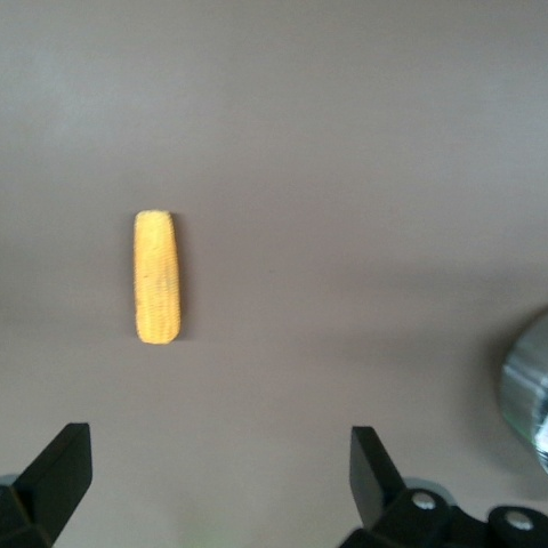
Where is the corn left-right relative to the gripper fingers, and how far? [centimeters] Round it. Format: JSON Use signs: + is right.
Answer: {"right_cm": -9}
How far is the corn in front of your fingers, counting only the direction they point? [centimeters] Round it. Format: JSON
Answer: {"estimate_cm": 34}
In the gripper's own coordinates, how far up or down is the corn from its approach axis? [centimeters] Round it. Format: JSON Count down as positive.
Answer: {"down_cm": -5}
